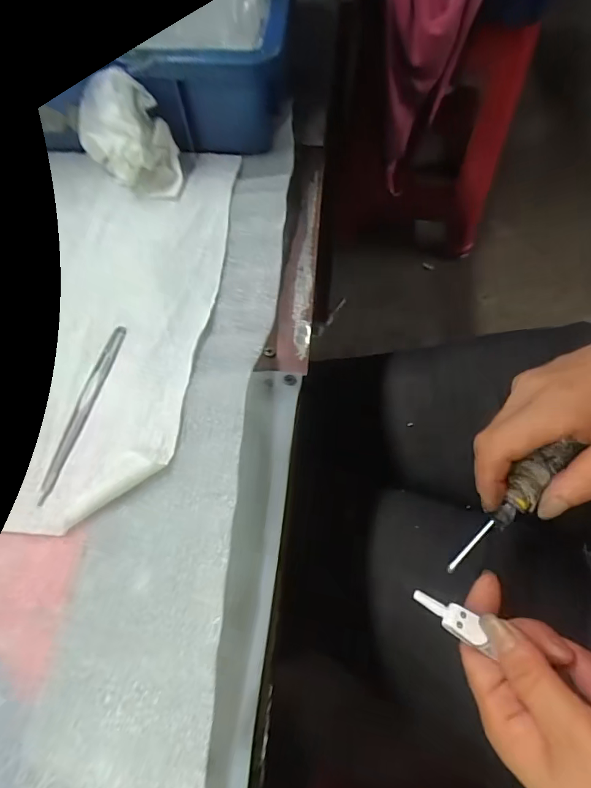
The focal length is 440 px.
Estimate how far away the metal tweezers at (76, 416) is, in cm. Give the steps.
Opposite edges: (121, 326), (37, 504)
Physical span across the line of sight ~ 11.2 cm
Span in pixels = sqrt((121 - 37)**2 + (504 - 326)**2) = 197 px
Depth = focal length * physical span / span in pixels = 440 * 11.2 / 197 = 25.0 cm
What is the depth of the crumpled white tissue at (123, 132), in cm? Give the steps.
Opposite edges: (103, 69), (168, 198)
Physical span across the line of sight ~ 9.9 cm
Span in pixels = sqrt((168 - 103)**2 + (198 - 69)**2) = 144 px
Depth = focal length * physical span / span in pixels = 440 * 9.9 / 144 = 30.2 cm
